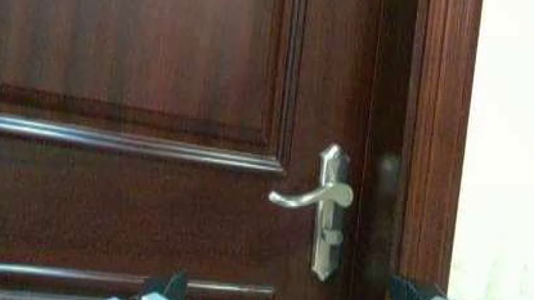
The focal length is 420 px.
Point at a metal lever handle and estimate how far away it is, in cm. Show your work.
Location: (336, 191)
Edge pixels: (269, 196), (353, 194)
Apparent size = sqrt((353 - 269)^2 + (196 - 194)^2) = 84 px
Actual size: about 11.4 cm
Depth = focal length * actual size / apparent size = 420 * 11.4 / 84 = 57.0 cm
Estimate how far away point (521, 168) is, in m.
0.56
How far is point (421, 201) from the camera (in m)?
0.51
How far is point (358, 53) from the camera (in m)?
0.60
